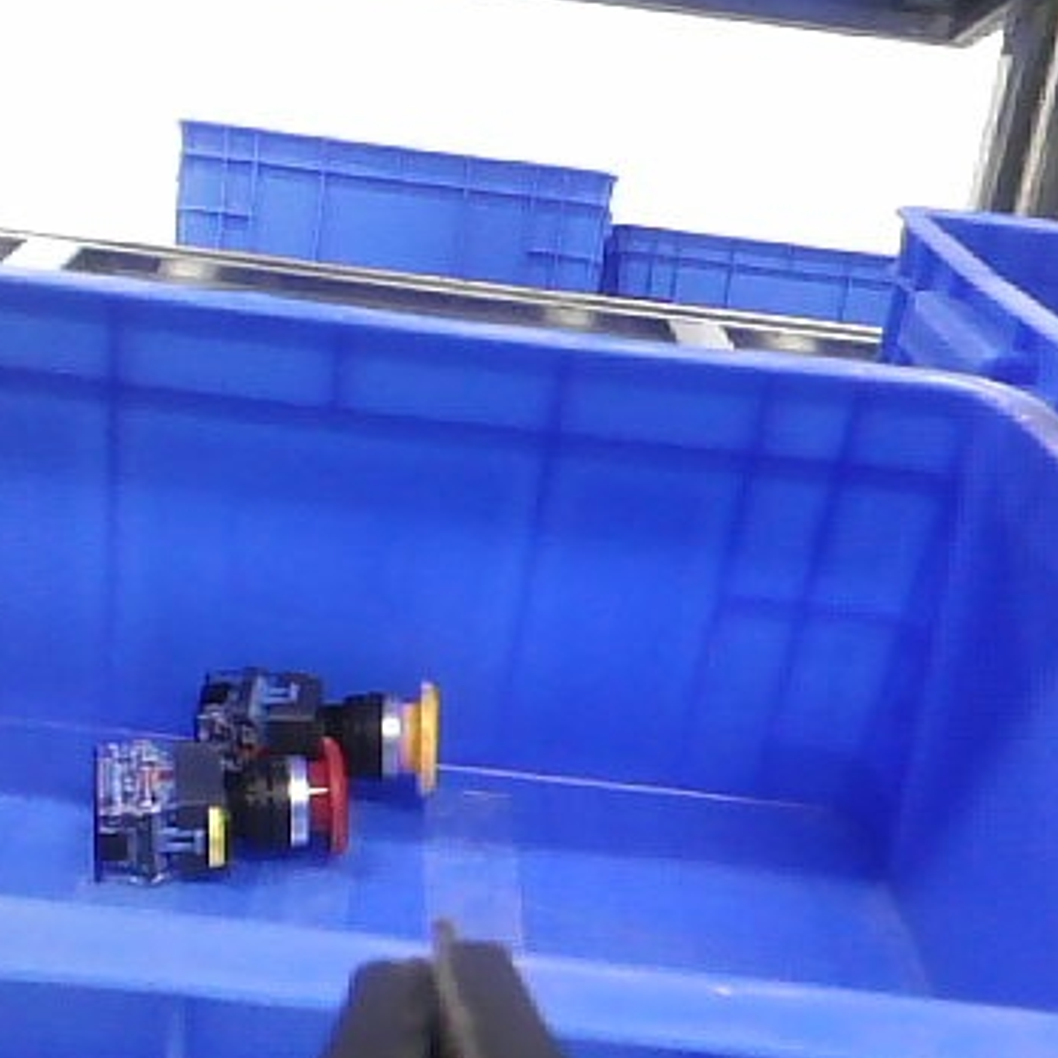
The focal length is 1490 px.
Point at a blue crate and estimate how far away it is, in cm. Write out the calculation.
Location: (519, 222)
Endpoints: (179, 181), (603, 234)
Apparent size = √((603 − 179)² + (234 − 181)²) = 427 px
Physical size ≈ 42.4 cm
Depth = focal length × physical size ÷ apparent size = 1490 × 42.4 ÷ 427 = 148.0 cm
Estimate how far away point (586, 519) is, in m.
0.485
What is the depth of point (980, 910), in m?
0.428
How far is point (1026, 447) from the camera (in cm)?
43.4
